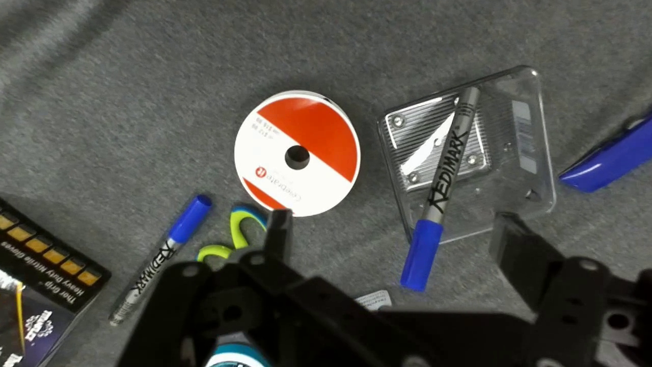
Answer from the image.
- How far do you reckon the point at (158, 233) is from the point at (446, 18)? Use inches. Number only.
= 12.2
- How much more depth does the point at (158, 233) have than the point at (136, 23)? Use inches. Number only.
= 2.3
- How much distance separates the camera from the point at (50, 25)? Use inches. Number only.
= 11.4
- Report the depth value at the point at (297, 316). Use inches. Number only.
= 3.5
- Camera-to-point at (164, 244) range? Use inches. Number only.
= 13.3
